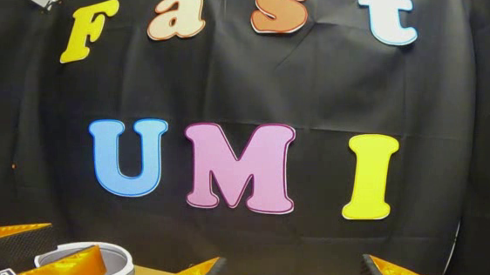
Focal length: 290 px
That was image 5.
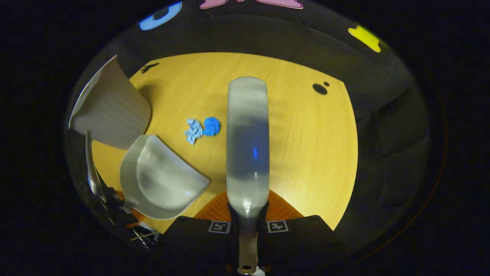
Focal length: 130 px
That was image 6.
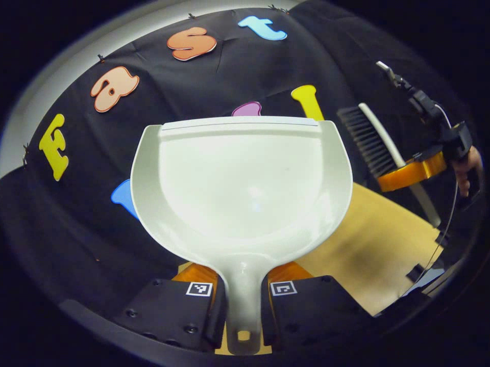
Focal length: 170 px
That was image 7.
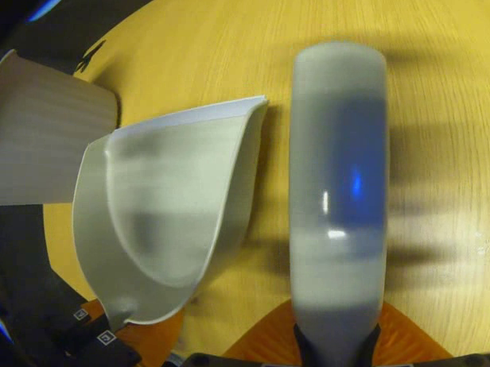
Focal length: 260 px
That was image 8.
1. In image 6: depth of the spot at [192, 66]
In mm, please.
317
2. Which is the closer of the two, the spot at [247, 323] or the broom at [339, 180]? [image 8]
broom at [339, 180]
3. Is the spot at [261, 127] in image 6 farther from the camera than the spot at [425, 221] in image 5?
no
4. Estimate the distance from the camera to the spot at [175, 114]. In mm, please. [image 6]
252
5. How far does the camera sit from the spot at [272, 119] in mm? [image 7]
143
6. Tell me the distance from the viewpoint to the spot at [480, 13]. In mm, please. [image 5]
667
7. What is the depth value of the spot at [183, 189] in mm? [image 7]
140
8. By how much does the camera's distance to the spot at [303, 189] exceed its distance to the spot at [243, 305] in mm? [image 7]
66
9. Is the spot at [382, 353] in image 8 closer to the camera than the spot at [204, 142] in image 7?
yes
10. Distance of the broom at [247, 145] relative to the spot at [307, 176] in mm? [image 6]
176
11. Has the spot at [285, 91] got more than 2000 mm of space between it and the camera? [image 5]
no
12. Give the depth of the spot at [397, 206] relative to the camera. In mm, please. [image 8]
132
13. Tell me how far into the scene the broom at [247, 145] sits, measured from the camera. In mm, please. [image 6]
94
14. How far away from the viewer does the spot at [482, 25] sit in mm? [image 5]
668
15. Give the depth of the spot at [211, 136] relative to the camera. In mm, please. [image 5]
886
